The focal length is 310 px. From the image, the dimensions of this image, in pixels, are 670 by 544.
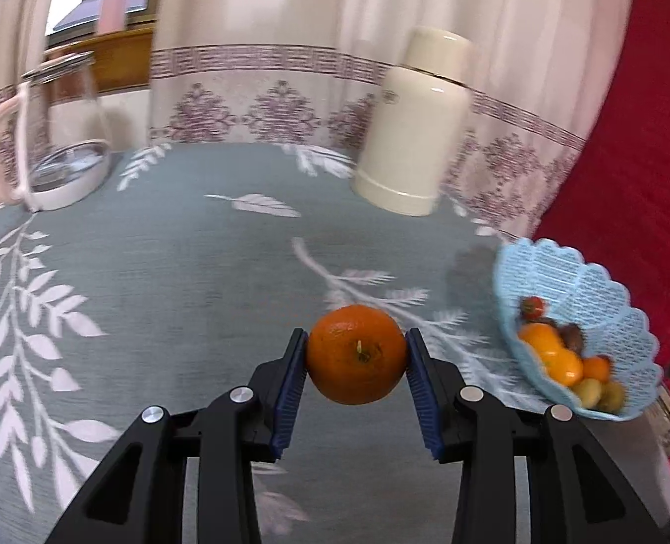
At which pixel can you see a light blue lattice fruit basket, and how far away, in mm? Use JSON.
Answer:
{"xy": [600, 294], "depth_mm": 253}

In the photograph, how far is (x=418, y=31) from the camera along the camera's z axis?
0.882ft

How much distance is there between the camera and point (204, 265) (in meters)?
0.245

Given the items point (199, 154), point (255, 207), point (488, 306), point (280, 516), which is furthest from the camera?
point (199, 154)

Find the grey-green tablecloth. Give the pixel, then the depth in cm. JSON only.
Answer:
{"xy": [169, 284], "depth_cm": 22.2}

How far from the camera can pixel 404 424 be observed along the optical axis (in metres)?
0.172

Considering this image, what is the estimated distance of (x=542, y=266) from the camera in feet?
0.925

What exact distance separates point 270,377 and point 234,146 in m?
0.448

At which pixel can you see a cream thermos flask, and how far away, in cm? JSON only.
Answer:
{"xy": [415, 125], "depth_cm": 32.1}

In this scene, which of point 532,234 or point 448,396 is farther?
point 532,234

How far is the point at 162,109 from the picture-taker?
394mm

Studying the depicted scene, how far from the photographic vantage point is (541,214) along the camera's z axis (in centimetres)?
93.1

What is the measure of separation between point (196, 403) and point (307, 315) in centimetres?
10.4

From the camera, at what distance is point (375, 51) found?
47.2 centimetres

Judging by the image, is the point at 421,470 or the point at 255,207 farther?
the point at 255,207

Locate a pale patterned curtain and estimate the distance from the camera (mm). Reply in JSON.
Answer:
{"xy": [268, 36], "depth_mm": 396}

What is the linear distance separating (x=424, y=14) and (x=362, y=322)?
62.7 cm

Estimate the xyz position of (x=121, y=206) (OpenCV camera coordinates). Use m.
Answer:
(-0.250, -0.073, 0.285)

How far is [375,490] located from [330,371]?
96 millimetres

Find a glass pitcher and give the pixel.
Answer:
[55, 135]

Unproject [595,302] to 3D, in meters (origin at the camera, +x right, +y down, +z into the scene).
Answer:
(0.300, 0.039, 0.256)

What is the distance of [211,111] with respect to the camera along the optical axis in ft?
1.508

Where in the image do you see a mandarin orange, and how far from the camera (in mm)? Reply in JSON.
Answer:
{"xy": [356, 355], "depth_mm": 101}
